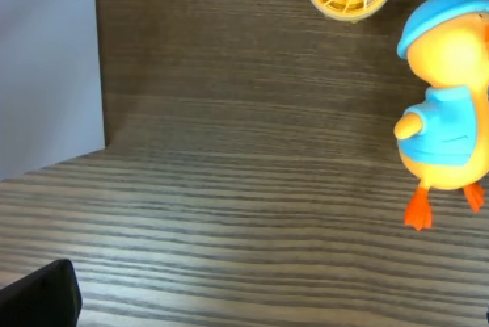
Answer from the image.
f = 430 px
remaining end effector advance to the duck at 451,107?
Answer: 12.4 centimeters
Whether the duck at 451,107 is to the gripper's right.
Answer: Yes
